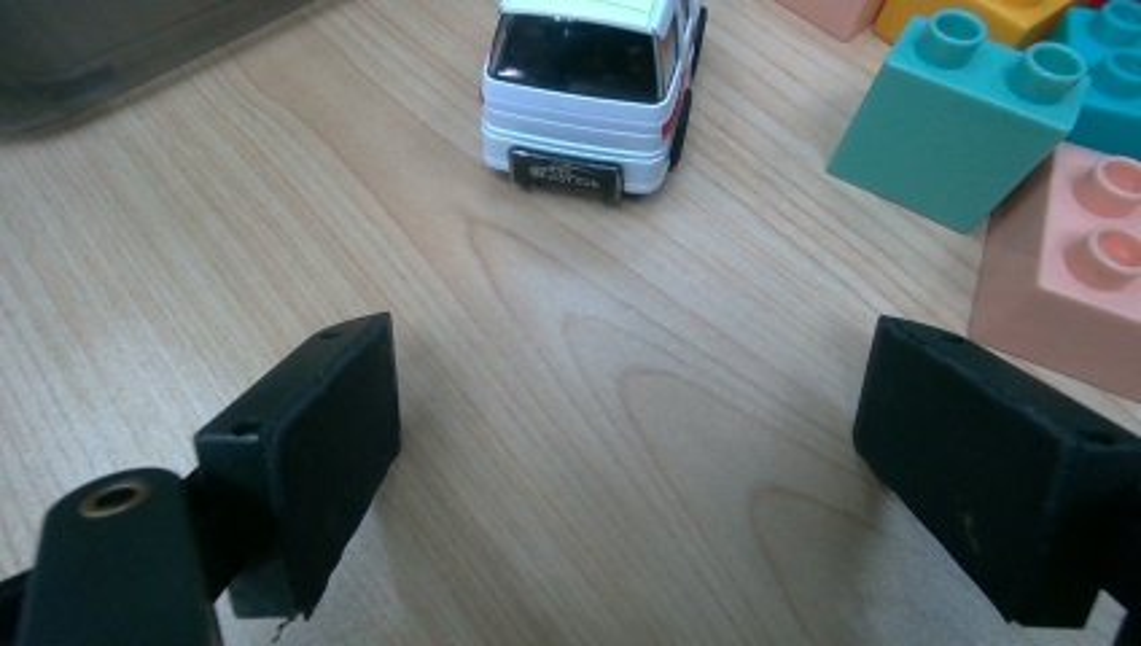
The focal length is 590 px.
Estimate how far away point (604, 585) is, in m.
0.09
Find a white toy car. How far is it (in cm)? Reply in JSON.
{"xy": [593, 60], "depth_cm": 10.2}
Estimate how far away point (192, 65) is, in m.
0.15
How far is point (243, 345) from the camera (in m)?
0.11
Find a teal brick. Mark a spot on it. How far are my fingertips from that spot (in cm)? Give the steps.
Where the fingertips would meet: pixel (615, 356), depth ~ 11.2 cm
Teal brick: pixel (964, 117), depth ~ 10.4 cm
Ahead = object depth - fingertip depth = 10.4 - 11.2 = -0.8 cm
Right of the fingertips ~ 6.2 cm
Down from the fingertips ~ -4.3 cm
Straight-line distance = sqrt(ahead**2 + right**2 + down**2) = sqrt((-0.8)**2 + 6.2**2 + (-4.3)**2) = 7.6 cm
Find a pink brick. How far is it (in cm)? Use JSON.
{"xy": [1056, 316], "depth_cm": 9.6}
